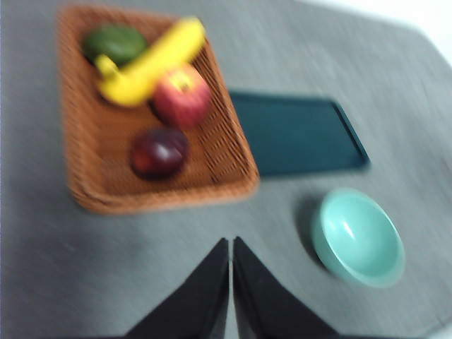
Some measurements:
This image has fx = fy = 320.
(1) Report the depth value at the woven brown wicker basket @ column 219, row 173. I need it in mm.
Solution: Close to 405 mm.
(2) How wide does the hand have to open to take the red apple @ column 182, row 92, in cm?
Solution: 7.0 cm
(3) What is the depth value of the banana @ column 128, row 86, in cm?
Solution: Roughly 36.3 cm.
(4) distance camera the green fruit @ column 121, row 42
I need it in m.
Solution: Estimated at 0.399 m.
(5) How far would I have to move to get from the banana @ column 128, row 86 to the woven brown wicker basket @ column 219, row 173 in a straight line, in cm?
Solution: It's about 14.7 cm.
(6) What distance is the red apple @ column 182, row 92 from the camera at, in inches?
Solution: Looks like 14.8 in.
